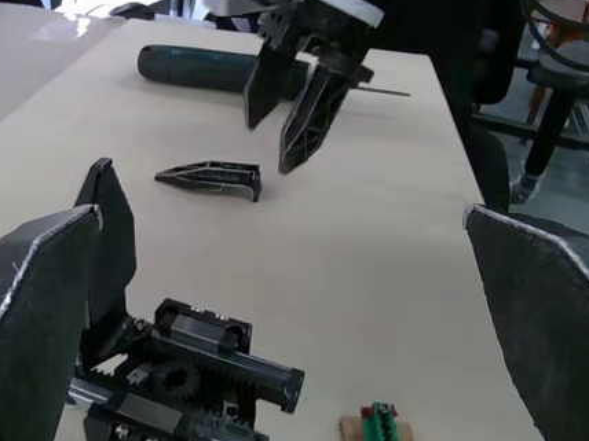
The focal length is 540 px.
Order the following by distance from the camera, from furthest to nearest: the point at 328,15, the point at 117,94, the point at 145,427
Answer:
1. the point at 117,94
2. the point at 328,15
3. the point at 145,427

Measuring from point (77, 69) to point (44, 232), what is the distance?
52.4 cm

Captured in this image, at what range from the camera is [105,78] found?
1.727 feet

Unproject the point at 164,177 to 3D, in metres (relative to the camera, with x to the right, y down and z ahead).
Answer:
(-0.093, -0.030, 0.382)

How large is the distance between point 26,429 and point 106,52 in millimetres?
585

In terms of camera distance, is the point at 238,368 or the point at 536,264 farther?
the point at 238,368

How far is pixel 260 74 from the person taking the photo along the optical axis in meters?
0.35

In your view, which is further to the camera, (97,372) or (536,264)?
(97,372)

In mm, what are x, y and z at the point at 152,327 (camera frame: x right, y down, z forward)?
(-51, 38, 194)

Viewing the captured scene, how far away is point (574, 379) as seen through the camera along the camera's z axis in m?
0.08

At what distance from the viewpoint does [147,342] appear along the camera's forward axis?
190mm

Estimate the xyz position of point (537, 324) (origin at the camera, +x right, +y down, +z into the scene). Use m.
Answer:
(0.035, 0.015, 0.084)

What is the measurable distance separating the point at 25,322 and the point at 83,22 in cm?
69.2

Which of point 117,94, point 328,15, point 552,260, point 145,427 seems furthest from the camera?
point 117,94

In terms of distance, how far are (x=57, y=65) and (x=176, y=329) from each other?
1.490 ft

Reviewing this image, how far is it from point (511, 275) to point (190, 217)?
0.935 ft

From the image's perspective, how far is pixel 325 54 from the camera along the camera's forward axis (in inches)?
12.99

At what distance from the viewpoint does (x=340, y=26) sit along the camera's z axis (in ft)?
1.05

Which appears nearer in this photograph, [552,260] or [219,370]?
[552,260]

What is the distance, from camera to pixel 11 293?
65mm

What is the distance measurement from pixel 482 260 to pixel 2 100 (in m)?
0.49

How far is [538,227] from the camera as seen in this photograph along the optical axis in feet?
0.27

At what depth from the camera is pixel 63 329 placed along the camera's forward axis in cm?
8.0
